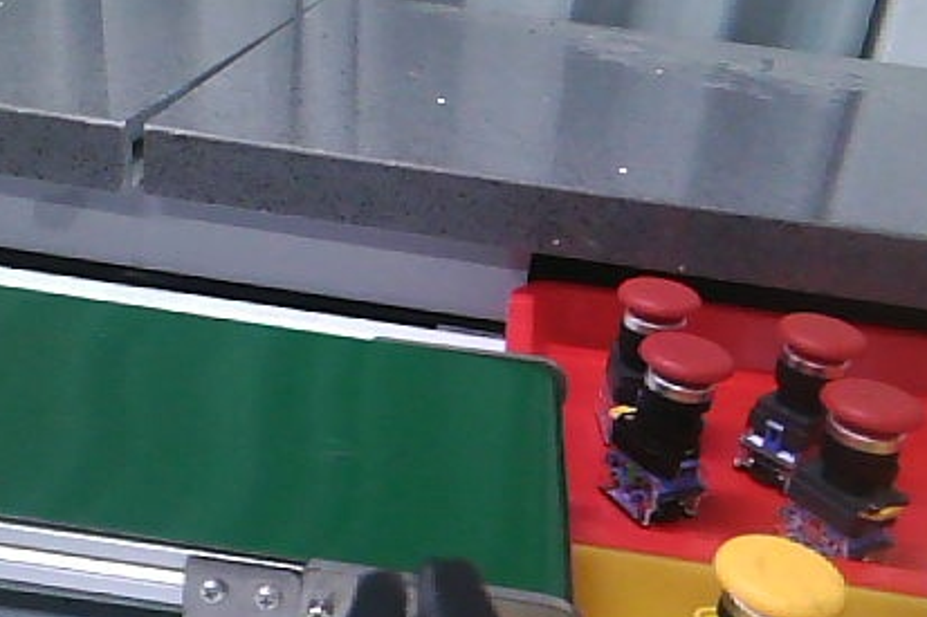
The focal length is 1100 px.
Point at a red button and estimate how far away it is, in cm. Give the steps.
Position in the image: (685, 360)
Opposite edges: (642, 342), (728, 376)
Span in the image = √((728 − 642)² + (376 − 342)²) = 92 px
True span ≈ 3.6 cm
Depth = focal length × true span ÷ span in the image = 1100 × 3.6 ÷ 92 = 43.0 cm
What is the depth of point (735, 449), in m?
0.535
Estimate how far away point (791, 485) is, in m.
0.452
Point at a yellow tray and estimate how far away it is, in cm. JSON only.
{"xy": [640, 600], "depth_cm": 40.3}
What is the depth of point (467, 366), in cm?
43.5
